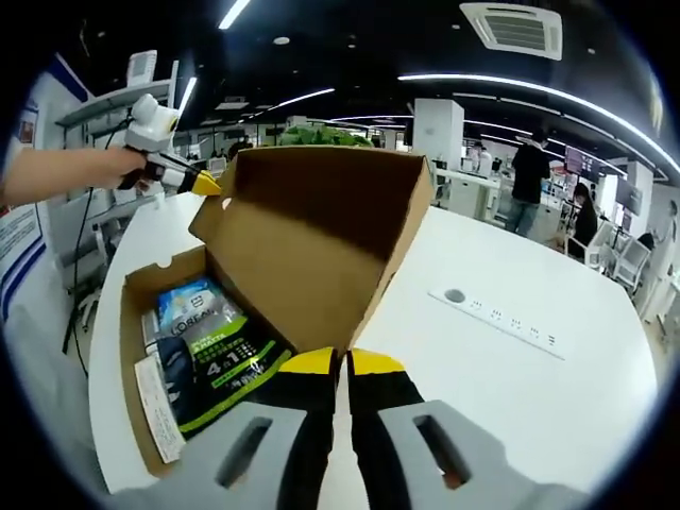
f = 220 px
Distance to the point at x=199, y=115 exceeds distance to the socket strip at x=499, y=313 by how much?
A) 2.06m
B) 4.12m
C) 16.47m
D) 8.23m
B
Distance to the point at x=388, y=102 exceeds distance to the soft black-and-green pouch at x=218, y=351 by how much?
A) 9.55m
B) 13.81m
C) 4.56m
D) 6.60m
C
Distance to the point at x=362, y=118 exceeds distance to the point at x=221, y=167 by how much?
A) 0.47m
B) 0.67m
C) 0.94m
C
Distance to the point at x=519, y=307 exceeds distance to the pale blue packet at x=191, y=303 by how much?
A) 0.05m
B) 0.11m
A
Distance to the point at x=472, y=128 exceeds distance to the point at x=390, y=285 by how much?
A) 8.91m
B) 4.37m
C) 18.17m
B
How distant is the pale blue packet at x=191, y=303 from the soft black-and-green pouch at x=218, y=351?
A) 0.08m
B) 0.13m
B
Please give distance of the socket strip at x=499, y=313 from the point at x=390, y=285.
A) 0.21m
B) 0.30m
A
